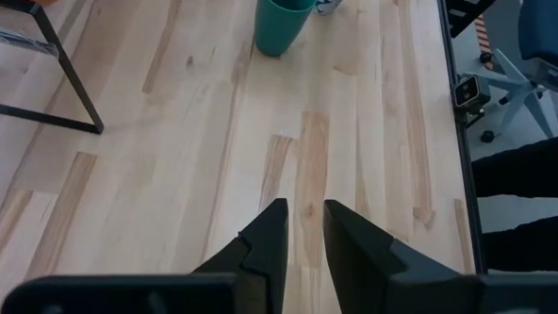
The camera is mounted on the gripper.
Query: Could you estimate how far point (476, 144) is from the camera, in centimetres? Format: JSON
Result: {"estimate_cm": 160.3}
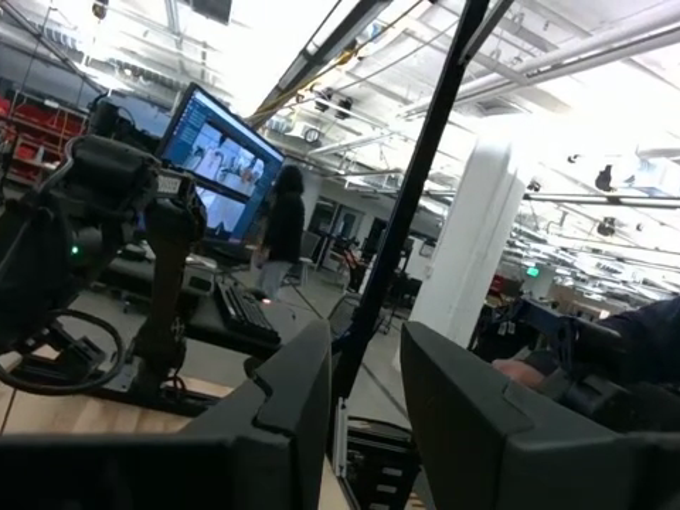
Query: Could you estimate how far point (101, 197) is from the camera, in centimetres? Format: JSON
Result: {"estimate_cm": 40.9}
